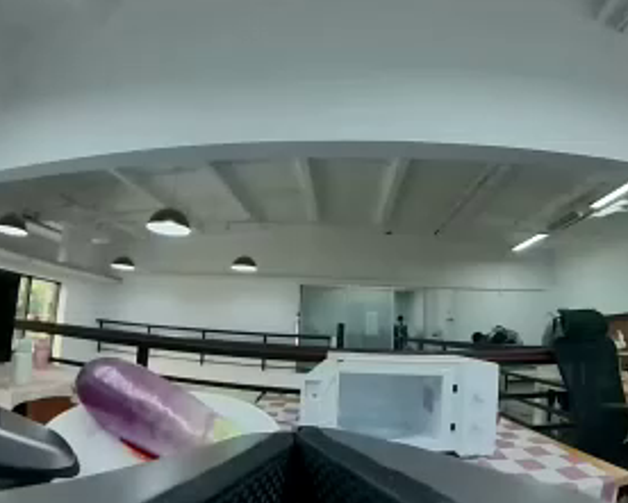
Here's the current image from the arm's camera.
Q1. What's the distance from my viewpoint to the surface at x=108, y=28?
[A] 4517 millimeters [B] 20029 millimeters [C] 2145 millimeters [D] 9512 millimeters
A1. [C]

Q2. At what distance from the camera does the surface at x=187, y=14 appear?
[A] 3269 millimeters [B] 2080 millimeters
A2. [B]

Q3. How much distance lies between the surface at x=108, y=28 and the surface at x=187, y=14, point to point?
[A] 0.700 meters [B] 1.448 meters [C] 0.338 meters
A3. [A]

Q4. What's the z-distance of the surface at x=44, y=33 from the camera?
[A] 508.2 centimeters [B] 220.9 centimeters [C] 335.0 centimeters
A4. [B]

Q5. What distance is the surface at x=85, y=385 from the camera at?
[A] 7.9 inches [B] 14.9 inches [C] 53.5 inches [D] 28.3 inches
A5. [A]

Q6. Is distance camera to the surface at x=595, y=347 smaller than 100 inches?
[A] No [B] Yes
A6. [B]

